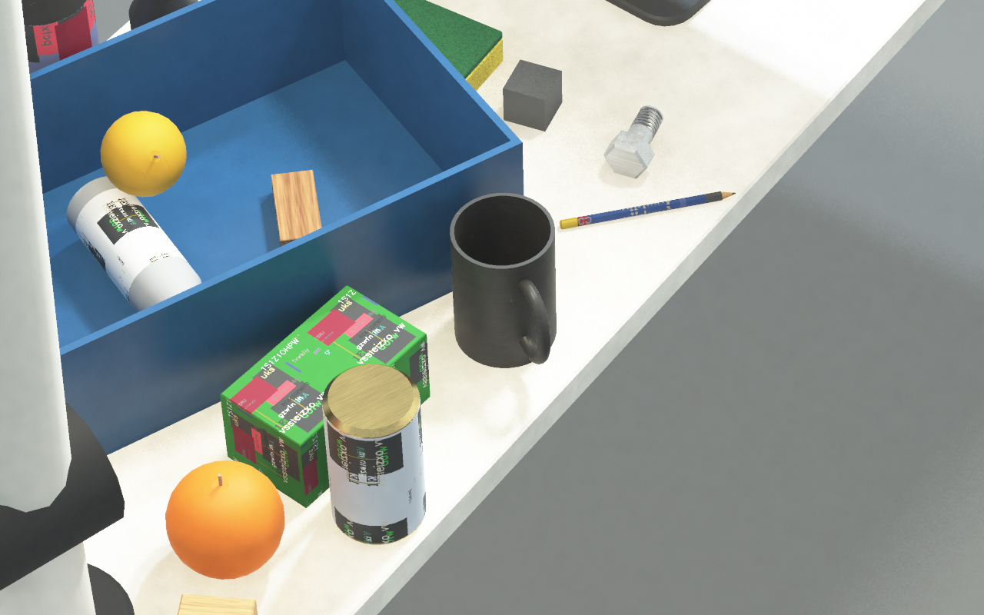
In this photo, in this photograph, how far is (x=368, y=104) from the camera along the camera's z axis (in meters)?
2.781

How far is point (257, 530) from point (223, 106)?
46.2cm

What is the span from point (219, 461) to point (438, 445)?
17.4 cm

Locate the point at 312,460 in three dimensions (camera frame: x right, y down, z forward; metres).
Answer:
(-0.124, 0.105, 2.487)

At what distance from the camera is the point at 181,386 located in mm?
2547

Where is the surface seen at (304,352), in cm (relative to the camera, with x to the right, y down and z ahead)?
(-13.2, 3.2, 252.1)

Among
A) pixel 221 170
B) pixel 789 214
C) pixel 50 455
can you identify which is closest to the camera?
pixel 50 455

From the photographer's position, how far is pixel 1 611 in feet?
7.699

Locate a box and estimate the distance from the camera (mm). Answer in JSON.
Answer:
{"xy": [297, 381], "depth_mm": 2502}

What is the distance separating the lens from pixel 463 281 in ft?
8.361

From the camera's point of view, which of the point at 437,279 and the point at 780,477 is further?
the point at 780,477

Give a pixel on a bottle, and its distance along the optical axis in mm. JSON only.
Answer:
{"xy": [129, 244], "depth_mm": 2616}

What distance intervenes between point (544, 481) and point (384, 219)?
3.432ft

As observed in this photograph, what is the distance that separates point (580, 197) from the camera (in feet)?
8.895

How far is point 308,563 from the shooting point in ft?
8.138

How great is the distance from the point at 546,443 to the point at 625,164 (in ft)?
3.009

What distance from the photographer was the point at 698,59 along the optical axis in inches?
110.62

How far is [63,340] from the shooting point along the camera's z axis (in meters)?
2.623
